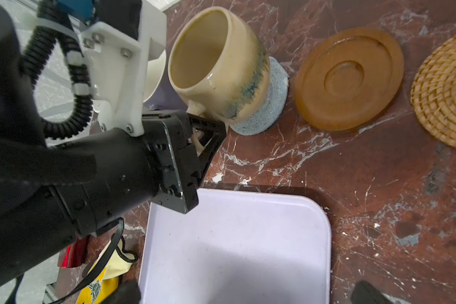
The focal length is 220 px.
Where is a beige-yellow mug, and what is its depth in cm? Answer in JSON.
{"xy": [219, 60], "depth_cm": 18.5}
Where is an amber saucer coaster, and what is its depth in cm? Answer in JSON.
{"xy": [349, 77], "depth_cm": 23.4}
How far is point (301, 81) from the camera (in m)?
0.26
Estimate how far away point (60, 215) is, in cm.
11.3
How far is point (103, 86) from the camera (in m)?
0.14
